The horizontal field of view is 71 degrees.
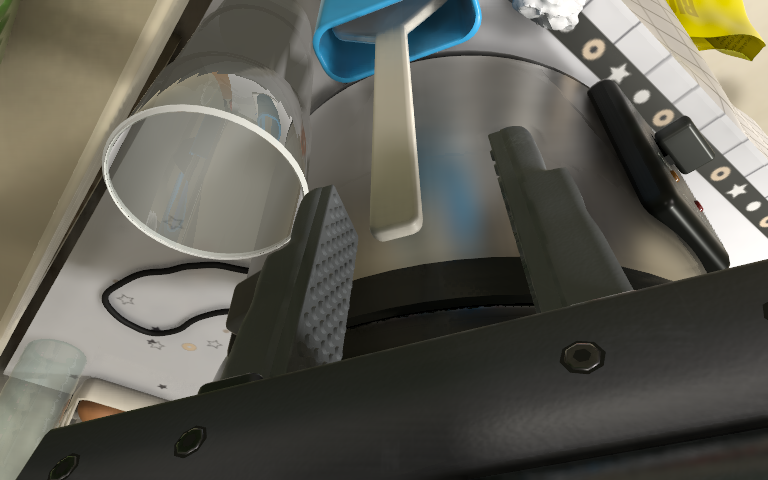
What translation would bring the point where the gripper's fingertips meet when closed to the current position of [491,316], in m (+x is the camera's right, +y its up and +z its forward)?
(0.024, -0.039, 0.017)

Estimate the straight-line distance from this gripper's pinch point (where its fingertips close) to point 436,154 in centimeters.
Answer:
9.4

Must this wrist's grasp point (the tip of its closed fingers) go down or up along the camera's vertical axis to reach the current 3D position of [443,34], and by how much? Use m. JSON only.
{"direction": "up", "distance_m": 0.078}

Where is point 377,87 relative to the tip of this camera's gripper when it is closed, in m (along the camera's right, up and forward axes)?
(-0.013, 0.044, 0.051)

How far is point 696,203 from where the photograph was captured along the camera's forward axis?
27.6 cm

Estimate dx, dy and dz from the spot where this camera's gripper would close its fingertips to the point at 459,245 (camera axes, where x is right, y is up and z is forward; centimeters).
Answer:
(1.8, -1.7, 4.8)

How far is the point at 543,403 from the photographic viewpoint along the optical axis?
0.184 ft

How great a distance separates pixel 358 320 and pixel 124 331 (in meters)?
0.459

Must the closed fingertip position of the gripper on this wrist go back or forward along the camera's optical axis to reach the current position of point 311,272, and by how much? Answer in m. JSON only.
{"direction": "back", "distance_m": 0.035}

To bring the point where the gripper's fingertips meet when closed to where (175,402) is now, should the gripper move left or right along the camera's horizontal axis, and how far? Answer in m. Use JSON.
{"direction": "left", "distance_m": 0.040}

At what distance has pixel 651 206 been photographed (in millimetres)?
240

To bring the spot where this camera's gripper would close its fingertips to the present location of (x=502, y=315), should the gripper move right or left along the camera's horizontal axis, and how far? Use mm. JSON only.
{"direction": "right", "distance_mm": 28}

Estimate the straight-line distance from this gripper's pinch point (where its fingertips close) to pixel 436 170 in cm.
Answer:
8.4

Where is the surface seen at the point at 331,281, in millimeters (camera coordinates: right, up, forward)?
(-13, -10, 130)

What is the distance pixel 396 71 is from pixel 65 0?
0.112 m

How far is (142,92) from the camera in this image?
3.018 ft

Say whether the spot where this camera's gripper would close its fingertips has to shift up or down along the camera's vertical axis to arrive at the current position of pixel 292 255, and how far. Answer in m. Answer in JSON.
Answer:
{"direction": "down", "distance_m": 0.018}

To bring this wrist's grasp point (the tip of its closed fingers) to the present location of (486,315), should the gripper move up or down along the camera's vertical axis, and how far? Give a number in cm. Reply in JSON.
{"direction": "down", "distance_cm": 3.9}

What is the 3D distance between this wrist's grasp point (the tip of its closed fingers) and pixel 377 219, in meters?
0.015

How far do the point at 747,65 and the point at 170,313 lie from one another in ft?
3.962
